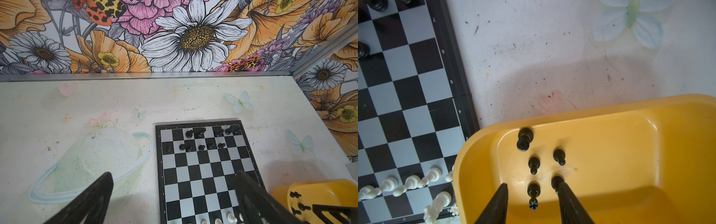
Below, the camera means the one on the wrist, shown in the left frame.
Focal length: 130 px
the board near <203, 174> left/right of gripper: Right.
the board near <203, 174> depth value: 33 centimetres.
